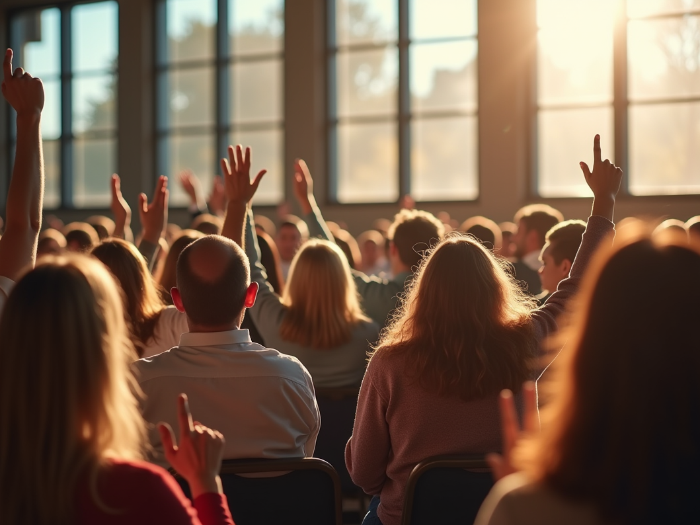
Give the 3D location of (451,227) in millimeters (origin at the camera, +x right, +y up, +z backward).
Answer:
(1345, 467, -10941)

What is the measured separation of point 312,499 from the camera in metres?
1.96

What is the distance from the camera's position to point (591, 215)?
256 centimetres

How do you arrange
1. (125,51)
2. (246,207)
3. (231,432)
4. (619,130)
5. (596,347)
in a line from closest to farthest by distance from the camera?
(596,347), (231,432), (246,207), (619,130), (125,51)

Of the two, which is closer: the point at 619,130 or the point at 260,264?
the point at 260,264

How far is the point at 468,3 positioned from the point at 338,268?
9.41 metres

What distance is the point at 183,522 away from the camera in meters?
1.17

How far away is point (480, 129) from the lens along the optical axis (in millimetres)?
11605

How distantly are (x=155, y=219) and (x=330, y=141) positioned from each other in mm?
8974

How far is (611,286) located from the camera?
3.51 feet

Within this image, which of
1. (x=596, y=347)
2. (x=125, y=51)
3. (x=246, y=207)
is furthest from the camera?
(x=125, y=51)

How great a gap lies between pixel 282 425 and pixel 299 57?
11.1 m

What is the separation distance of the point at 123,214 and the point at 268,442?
2331 mm

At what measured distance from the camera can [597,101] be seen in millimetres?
11156

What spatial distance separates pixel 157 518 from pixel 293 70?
39.3 ft

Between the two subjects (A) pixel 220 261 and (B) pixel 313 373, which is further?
(B) pixel 313 373

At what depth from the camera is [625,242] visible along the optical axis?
1095mm

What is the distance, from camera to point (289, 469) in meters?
1.91

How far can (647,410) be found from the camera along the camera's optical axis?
3.35ft

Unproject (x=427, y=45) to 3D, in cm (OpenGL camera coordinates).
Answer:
(115, 318, -1216)

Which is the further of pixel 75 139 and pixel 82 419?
pixel 75 139

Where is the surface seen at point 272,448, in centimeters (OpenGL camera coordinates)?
(-20, -47, -209)

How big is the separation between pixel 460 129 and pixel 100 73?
254 inches
